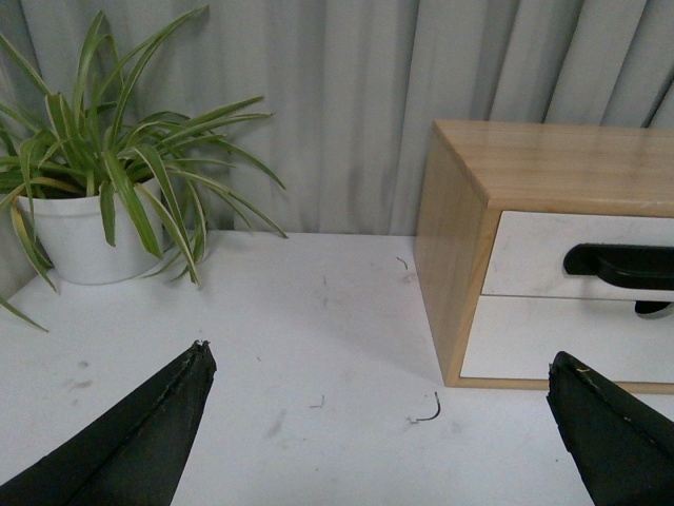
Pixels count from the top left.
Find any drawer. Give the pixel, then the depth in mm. <527, 253>, 340 mm
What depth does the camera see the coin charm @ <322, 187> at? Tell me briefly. The camera can't see the coin charm from here.
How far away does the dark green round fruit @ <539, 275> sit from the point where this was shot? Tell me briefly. This image doesn't seem to have a dark green round fruit in it.
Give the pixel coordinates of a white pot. <84, 232>
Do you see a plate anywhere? No
